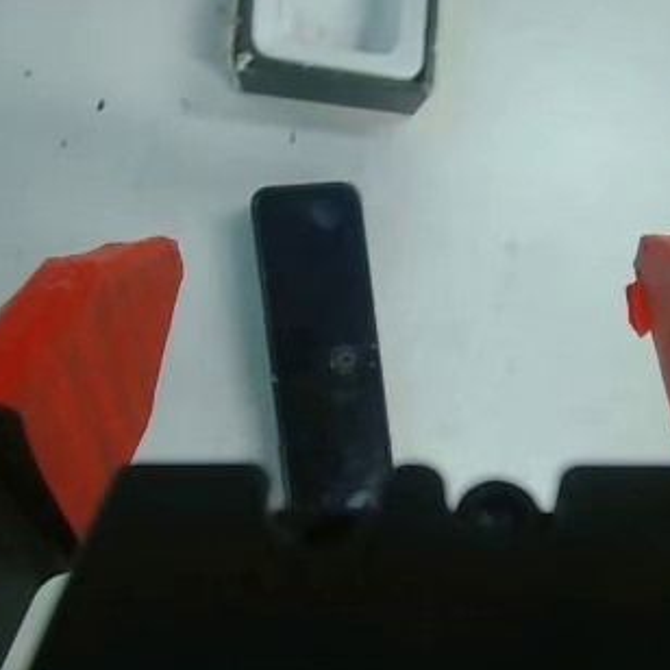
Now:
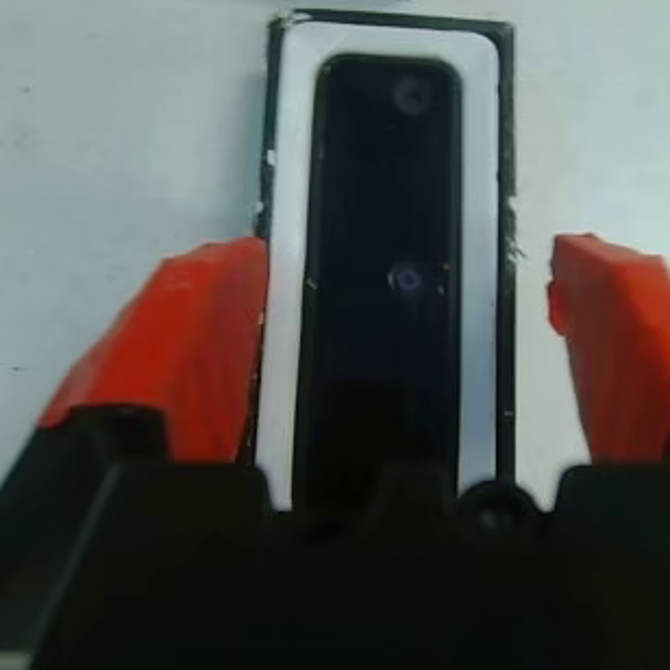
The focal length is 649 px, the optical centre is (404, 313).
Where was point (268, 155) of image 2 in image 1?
out of view
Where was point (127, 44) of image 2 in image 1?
out of view
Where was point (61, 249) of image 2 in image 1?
out of view
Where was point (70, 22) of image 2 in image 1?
out of view
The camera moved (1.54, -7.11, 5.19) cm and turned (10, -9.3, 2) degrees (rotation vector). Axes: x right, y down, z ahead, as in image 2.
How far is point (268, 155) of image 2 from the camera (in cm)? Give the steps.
Same point in image 1: out of view, so can't triangulate
Depth ≈ 12.3 cm
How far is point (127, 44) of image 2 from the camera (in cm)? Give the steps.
Same point in image 1: out of view, so can't triangulate
Depth ≈ 14.5 cm
